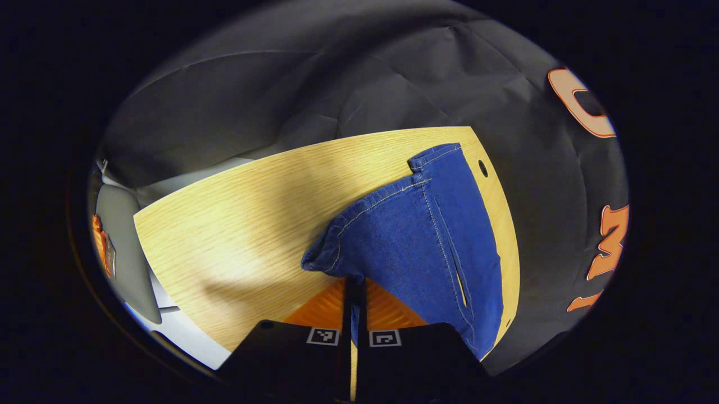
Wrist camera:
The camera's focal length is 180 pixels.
From the camera, how far is the surface at (451, 184)? (Unit: centimeters)
Answer: 27.4
From the camera's point of view, is the surface at (469, 238) or the surface at (274, 251) farther away?
Answer: surface at (469, 238)
the camera and the surface at (424, 117) more than 30 cm apart?
Answer: Yep.
Estimate how far from the lens the surface at (259, 151) is. (Unit: centimeters)
Answer: 77.0
